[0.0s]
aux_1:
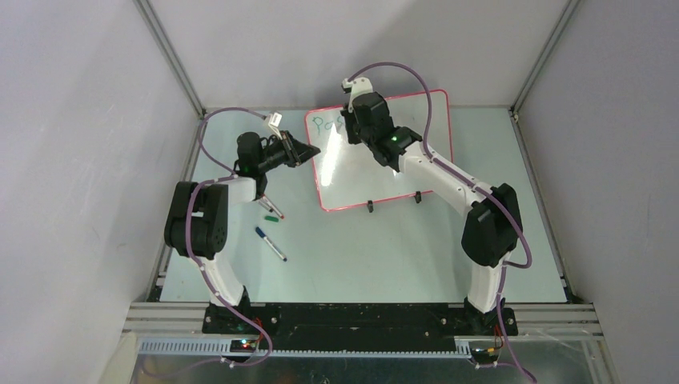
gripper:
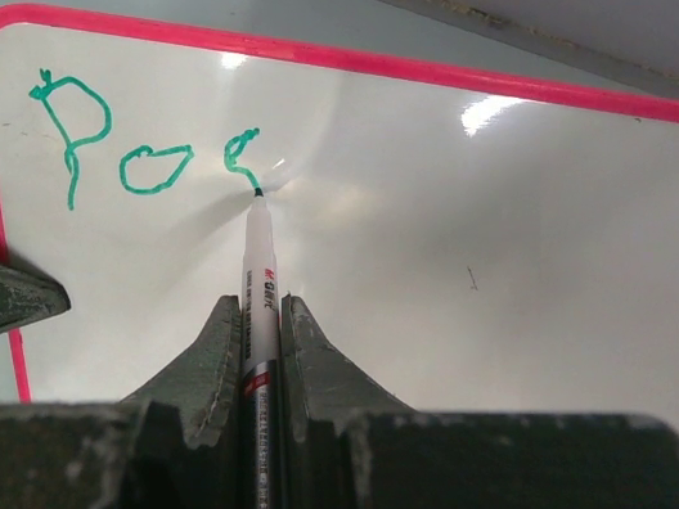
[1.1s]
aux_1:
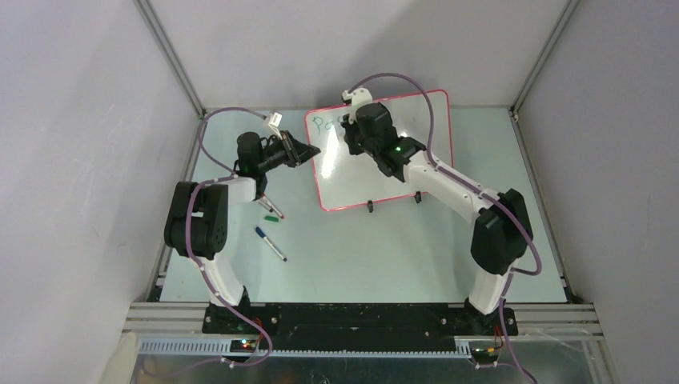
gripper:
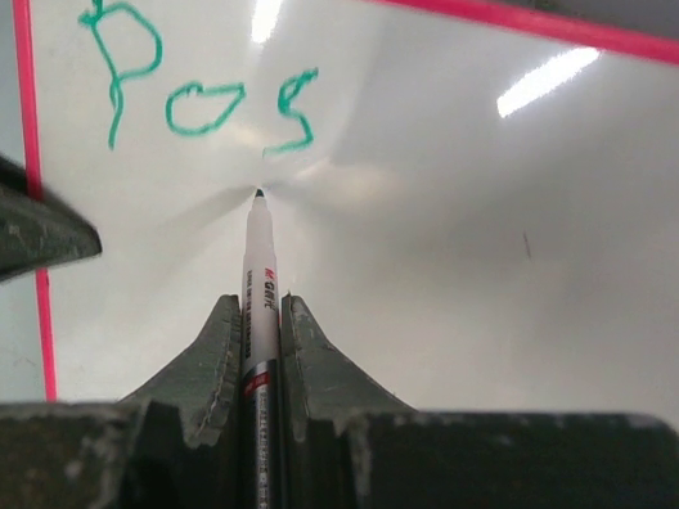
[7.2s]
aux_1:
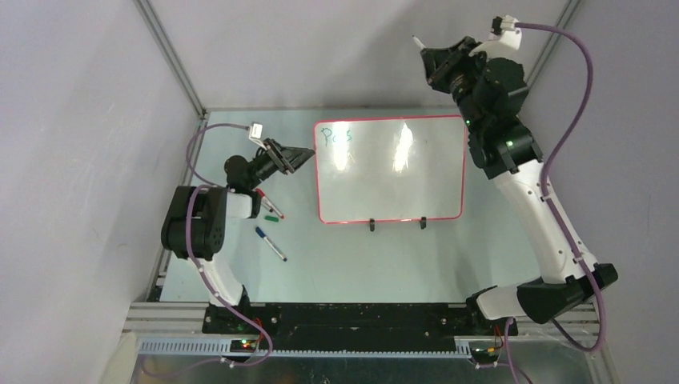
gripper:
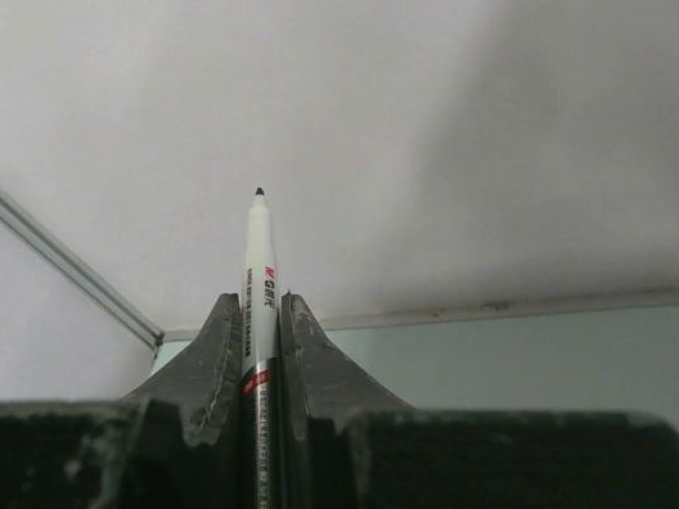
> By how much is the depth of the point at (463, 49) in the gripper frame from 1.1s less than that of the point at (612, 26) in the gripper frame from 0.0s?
27.3 cm
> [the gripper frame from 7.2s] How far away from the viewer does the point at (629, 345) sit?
63.0 cm
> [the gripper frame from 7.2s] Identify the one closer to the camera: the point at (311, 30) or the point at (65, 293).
the point at (311, 30)
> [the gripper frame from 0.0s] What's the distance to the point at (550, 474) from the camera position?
3.4 cm
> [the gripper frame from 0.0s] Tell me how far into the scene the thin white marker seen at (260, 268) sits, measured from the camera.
14.9 cm
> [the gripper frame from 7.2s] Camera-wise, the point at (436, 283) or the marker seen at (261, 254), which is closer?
the marker seen at (261, 254)
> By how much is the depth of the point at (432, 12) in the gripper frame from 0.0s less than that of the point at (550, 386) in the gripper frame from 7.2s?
17.0 cm
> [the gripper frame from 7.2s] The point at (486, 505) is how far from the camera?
3.3 cm
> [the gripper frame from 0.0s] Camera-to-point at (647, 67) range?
47.0 cm
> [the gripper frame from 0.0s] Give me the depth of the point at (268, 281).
14.2 cm
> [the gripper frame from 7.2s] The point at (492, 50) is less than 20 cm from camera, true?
nope
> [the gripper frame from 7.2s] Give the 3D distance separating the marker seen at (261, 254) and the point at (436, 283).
61.4 cm
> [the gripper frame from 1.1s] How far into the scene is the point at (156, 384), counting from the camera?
8.4 cm
